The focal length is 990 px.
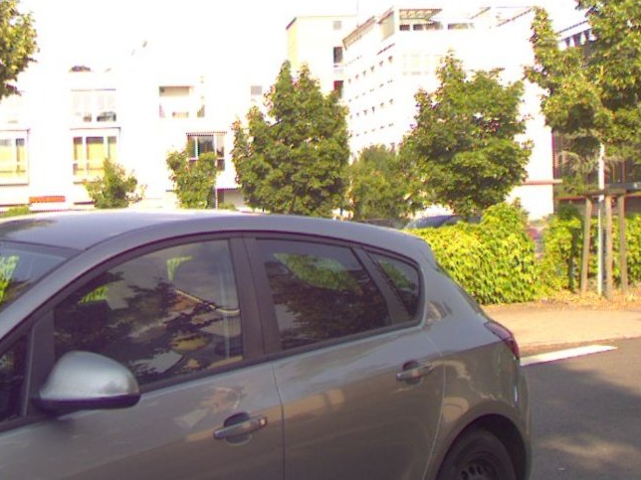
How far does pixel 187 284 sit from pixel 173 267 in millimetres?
86

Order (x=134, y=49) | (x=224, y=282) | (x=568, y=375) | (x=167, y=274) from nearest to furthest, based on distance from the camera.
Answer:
(x=167, y=274), (x=224, y=282), (x=568, y=375), (x=134, y=49)

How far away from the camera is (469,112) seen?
1051 inches

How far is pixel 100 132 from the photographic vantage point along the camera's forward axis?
69636 mm

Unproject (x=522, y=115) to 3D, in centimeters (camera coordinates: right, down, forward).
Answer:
(519, -323, 2778)

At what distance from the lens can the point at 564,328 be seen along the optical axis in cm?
1213

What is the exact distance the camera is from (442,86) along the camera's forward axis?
28.3m

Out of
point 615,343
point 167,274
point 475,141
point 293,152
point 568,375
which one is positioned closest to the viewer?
point 167,274

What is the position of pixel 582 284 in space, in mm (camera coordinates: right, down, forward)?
(4095, 670, 17179)

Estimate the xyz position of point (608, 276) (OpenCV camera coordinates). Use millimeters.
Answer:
(4118, 500, 15772)

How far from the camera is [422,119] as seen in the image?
27930 mm

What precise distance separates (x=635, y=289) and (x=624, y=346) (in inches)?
189

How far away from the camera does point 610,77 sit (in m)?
15.3

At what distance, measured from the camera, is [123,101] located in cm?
7044

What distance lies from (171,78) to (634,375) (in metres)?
71.0

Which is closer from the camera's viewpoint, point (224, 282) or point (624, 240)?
point (224, 282)

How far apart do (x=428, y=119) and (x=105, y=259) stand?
82.6 feet

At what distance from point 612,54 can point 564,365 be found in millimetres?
6917

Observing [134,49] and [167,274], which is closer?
[167,274]

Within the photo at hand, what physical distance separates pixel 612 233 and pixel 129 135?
2251 inches

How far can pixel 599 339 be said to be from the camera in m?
11.7

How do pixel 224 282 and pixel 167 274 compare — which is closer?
pixel 167 274

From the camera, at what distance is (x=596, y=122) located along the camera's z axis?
15061 mm
